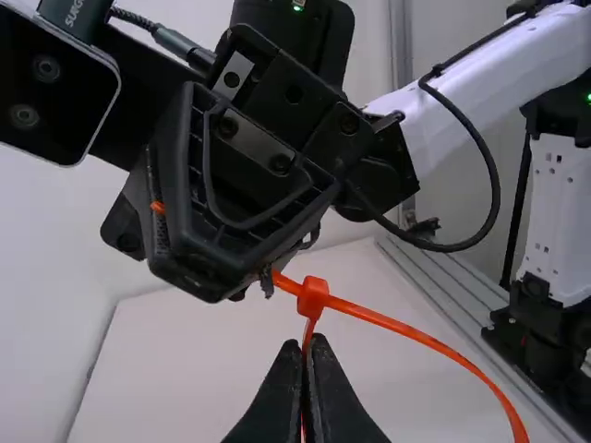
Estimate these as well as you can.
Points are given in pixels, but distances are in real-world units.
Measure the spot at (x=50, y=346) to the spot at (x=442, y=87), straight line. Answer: approx. 704 mm
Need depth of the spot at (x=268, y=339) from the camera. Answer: approx. 705 mm
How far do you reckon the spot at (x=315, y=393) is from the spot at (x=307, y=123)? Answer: approx. 113 mm
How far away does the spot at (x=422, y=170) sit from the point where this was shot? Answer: approx. 258 mm
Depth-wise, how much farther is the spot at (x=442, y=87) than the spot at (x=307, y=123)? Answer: approx. 102 mm
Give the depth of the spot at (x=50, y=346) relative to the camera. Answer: approx. 606 mm
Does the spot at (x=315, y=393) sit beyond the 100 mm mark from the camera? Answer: no
